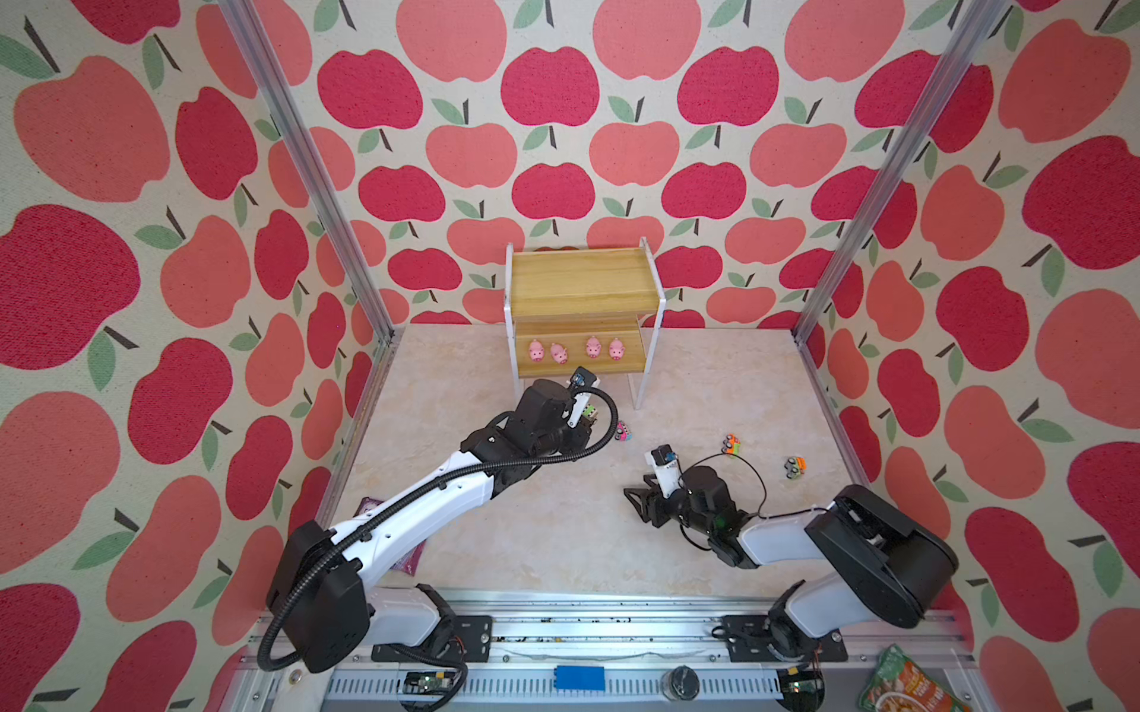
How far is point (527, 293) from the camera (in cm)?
83.4
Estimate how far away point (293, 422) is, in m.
0.863
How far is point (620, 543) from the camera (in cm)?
86.2
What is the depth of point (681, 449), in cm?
99.7
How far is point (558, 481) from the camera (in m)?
0.950
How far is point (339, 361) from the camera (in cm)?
104.2
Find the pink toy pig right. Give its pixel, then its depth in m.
(536, 351), 0.943 m
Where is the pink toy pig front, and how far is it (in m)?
(616, 348), 0.950 m
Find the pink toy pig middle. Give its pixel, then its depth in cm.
(559, 354), 93.6 cm
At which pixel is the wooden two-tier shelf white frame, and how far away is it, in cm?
(571, 312), 80.2 cm
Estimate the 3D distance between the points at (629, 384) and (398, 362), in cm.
62.3
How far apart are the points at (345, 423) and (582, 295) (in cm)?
67.7
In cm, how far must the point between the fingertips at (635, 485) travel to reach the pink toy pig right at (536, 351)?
35.2
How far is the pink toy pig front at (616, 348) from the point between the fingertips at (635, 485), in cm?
29.4
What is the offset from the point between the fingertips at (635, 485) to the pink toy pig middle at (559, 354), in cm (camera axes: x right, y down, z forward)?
-15.8, -27.5, 2.9
